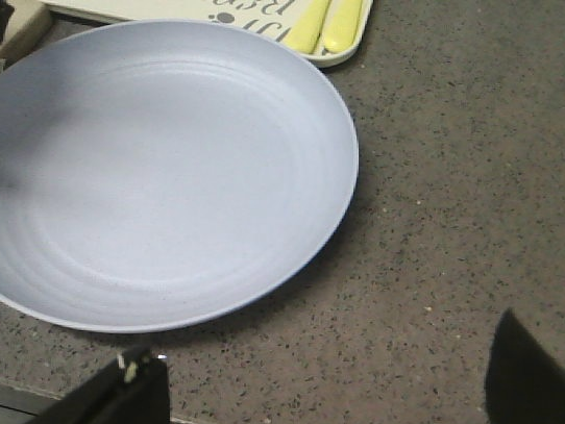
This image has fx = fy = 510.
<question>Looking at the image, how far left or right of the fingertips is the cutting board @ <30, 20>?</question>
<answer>That's 20.3 centimeters left.</answer>
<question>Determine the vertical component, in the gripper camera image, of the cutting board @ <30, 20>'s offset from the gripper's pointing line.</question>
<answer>8.7 centimeters up in the tool frame.</answer>
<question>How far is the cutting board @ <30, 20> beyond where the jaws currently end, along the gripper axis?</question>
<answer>Close to 29.3 centimeters.</answer>
